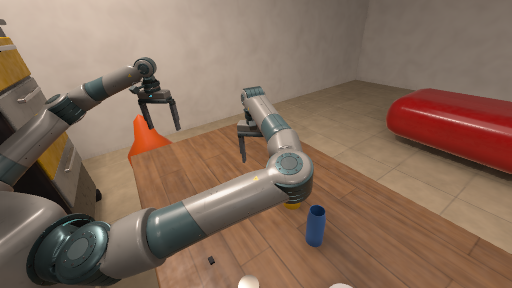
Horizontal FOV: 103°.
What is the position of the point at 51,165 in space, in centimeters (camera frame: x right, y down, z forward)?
(-144.6, 15.2, 145.9)

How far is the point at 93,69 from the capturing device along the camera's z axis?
9.174 ft

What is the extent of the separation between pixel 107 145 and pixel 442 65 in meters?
6.641

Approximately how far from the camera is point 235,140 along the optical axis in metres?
1.597

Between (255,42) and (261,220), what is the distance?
3764 mm

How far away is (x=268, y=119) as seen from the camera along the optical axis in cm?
56.5

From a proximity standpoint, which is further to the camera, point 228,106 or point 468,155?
point 228,106

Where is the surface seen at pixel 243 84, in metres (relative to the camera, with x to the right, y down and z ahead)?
(-0.251, -1.195, 4.144)

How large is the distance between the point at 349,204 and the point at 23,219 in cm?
107.7

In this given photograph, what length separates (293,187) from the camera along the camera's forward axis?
414mm

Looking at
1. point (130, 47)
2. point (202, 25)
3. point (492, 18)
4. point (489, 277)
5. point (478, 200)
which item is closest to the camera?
point (489, 277)

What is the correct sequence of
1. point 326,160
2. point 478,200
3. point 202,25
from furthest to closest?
point 202,25 → point 478,200 → point 326,160

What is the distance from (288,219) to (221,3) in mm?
3626

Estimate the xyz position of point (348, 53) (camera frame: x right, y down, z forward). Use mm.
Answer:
(2471, -2418, 5511)

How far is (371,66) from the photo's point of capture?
18.464 feet

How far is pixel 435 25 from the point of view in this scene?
14.073ft

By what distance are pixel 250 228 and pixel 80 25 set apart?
10.790 feet

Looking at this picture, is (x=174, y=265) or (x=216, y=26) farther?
(x=216, y=26)

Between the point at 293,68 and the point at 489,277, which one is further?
the point at 293,68

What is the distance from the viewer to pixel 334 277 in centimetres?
71.1

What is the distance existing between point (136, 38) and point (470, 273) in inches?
149.88

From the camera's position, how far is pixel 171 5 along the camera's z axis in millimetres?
2990

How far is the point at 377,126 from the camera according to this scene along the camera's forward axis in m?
3.485
